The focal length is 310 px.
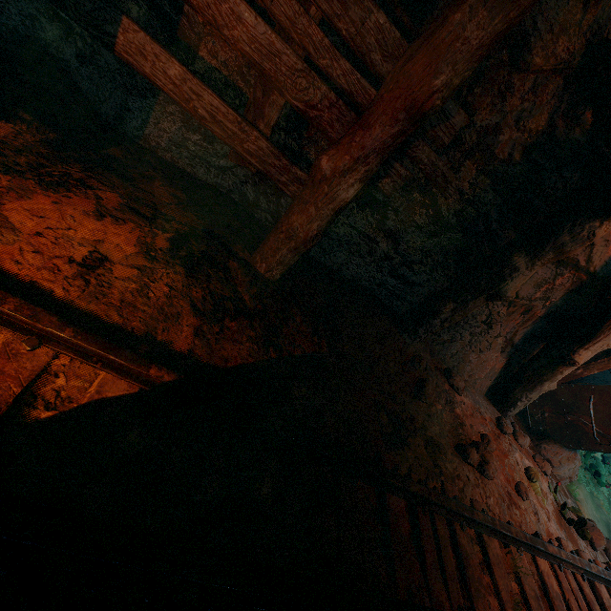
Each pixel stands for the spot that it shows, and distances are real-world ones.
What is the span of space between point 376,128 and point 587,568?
473 cm

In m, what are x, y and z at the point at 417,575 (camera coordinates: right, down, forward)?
(0.74, 1.77, 2.00)

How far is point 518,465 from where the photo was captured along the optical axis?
3725mm

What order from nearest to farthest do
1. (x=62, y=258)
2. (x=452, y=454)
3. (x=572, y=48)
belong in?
(x=62, y=258)
(x=572, y=48)
(x=452, y=454)

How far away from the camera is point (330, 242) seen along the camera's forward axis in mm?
3496

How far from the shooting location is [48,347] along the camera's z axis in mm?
1446

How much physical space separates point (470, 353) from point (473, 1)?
133 inches

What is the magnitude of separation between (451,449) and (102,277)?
11.0 ft

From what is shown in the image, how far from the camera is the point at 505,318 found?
3643mm

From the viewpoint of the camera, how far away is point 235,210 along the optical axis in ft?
11.1

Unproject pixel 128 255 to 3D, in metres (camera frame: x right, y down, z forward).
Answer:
(-1.13, -0.32, 1.95)

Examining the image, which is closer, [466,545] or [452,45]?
[452,45]

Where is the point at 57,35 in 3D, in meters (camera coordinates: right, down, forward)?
(-2.21, -2.40, 2.72)

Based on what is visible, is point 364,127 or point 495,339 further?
point 495,339

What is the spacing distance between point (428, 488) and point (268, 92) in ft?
10.5

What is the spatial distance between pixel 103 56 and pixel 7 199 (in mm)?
1860

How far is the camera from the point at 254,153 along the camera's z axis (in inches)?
94.3

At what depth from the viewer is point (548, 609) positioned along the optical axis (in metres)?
2.61

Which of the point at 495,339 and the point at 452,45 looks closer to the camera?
the point at 452,45

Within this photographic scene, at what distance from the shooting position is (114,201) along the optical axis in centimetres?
221

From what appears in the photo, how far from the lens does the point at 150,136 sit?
120 inches

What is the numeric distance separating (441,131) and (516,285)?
5.58 ft

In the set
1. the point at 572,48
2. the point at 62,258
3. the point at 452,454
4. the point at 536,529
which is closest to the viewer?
the point at 62,258
